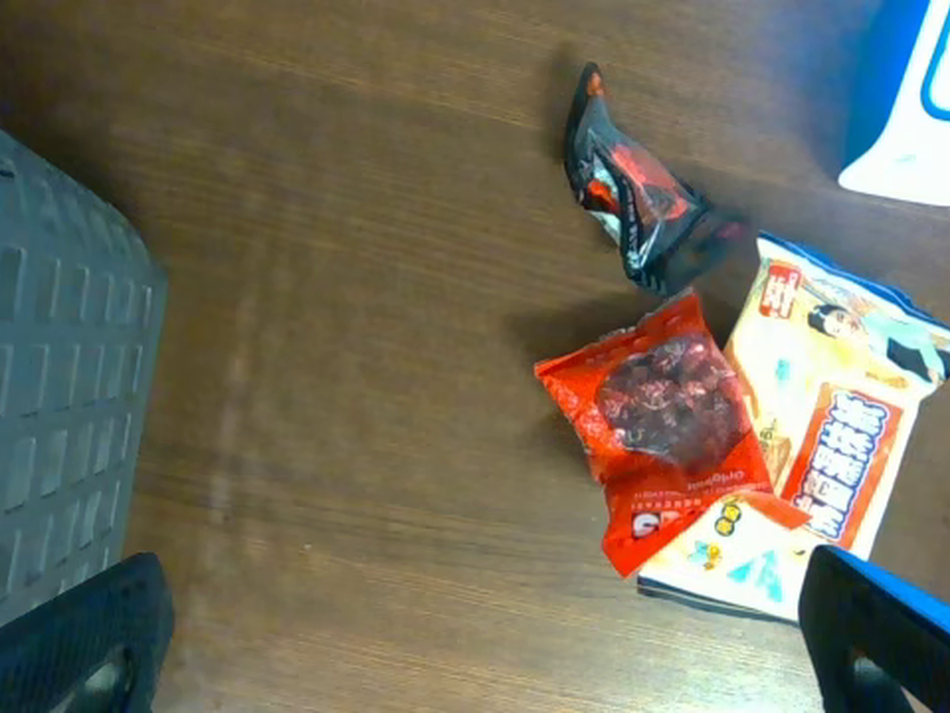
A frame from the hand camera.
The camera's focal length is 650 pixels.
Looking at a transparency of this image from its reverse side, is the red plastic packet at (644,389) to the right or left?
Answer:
Left.
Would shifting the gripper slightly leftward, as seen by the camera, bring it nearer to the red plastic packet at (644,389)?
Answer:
No.
